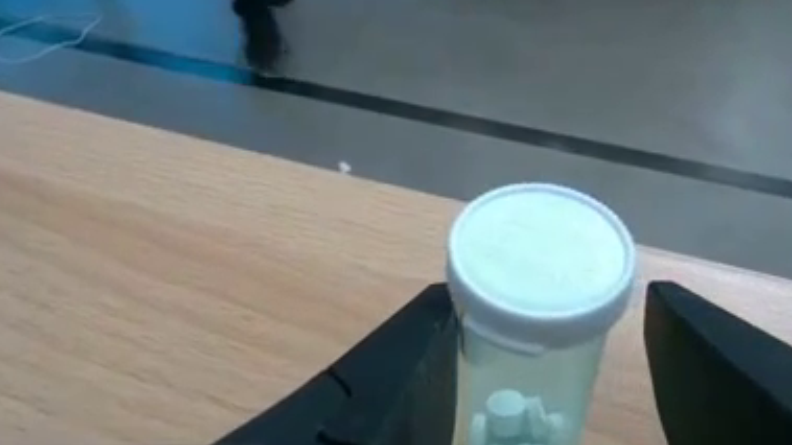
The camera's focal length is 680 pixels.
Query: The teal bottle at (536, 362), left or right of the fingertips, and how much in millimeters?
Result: left by 5mm
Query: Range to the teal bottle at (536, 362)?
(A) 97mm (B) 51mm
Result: A
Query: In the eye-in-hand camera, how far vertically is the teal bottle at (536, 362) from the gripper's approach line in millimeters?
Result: down by 1mm
